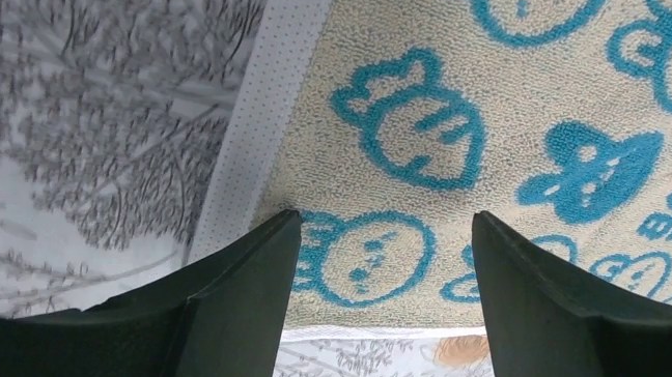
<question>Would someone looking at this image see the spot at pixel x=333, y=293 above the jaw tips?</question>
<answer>no</answer>
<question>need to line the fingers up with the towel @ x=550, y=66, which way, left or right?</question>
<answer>right</answer>
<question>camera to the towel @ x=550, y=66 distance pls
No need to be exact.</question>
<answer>roughly 6 inches</answer>
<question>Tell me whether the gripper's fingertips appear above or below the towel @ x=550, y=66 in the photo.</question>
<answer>below</answer>
